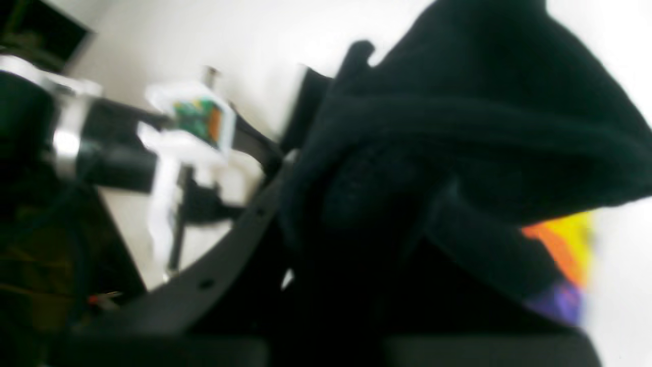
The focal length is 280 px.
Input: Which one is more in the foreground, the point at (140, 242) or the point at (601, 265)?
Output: The point at (601, 265).
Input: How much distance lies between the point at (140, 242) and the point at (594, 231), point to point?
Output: 45.8 cm.
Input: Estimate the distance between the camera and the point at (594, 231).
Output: 18.0 cm.
